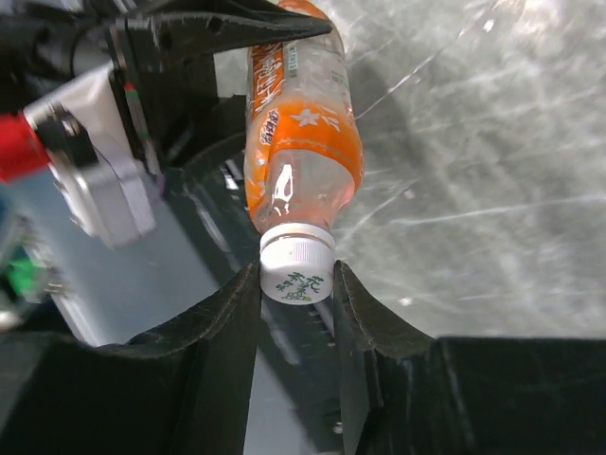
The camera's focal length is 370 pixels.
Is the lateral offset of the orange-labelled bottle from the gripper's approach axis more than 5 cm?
Nope
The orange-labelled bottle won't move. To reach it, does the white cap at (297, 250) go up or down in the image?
Up
